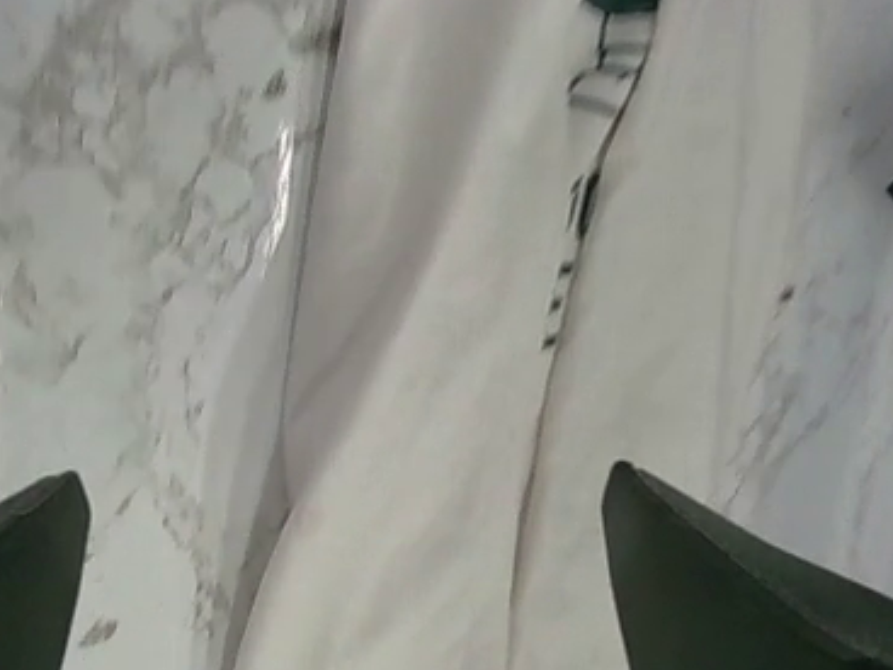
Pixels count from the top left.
**Question:** In the left-right direction, how far is the cream t-shirt @ x=532, y=273 from the fingers? Give it in cm. Leave out the unit. Use signs: + is left.
**Answer:** -6.3

**Question:** Could you estimate how far the cream t-shirt @ x=532, y=273 is from the camera? Give it in cm. Leave out the unit.
**Answer:** 32.1

